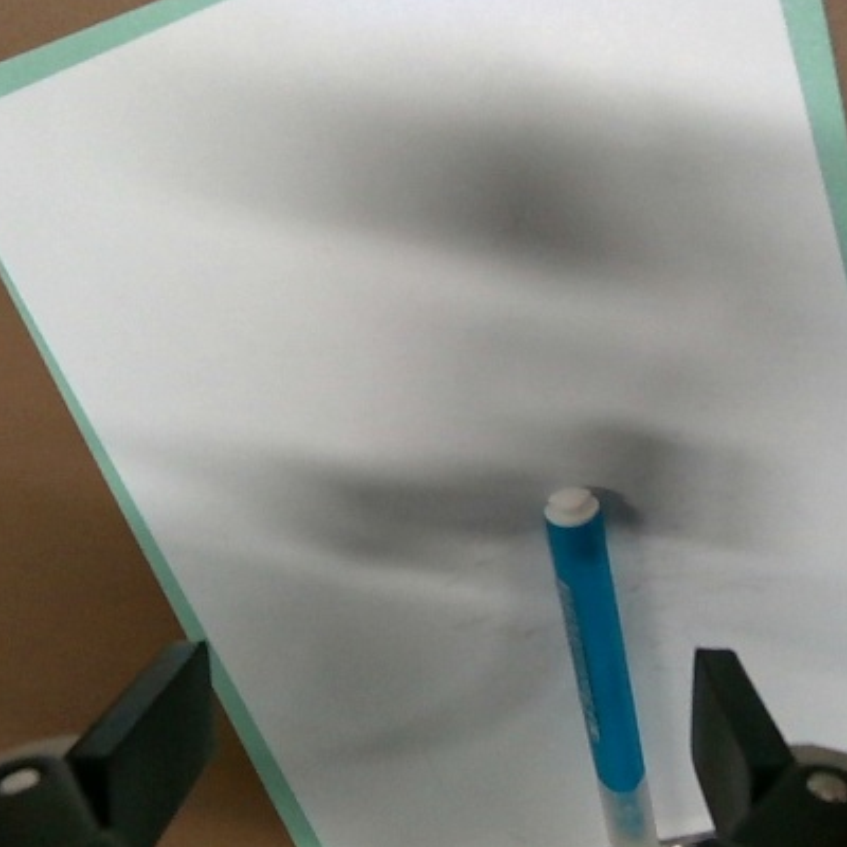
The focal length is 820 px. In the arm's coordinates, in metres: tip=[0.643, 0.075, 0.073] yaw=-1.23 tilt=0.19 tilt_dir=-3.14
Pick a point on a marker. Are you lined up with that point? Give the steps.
Marker: pixel (577, 534)
Going straight down, the gripper lands at: (489, 500)
Error right in the image ≈ 0.025 m
Error up in the image ≈ -0.002 m
Image right, in the arm's axes = (cos(yaw), sin(yaw)) = (cos(-1.23), sin(-1.23)) = (0.334, -0.942)
Image up, in the arm's axes = (-sin(yaw), cos(yaw)) = (0.942, 0.334)
Move = error right * image right + error up * image up = 0.025 * (0.334, -0.942) + (-0.002) * (0.942, 0.334) = (0.006, -0.024) m
Target = tip + move = (0.643, 0.075) + (0.006, -0.024) = (0.649, 0.051) m
Distance to move = sqrt(0.006^2 + (-0.024)^2) = 0.025 m
Lined up (within 0.02 m)? 0.025 >= 0.02, so no
